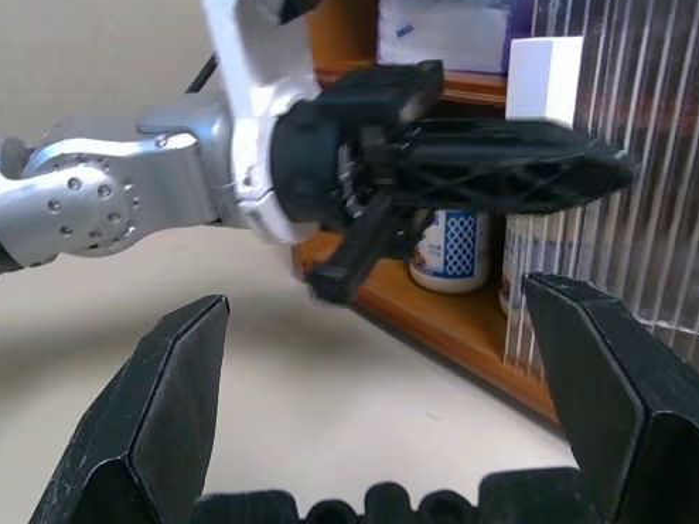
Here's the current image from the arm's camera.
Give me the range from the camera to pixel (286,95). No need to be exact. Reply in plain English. It's 8 in away.
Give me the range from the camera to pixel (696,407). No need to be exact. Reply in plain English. It's 3 in away.
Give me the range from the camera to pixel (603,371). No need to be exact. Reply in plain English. It's 3 in away.
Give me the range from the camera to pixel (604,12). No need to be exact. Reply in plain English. It's 8 in away.
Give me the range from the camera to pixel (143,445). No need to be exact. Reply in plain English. It's 3 in away.
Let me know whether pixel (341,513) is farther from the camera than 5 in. no
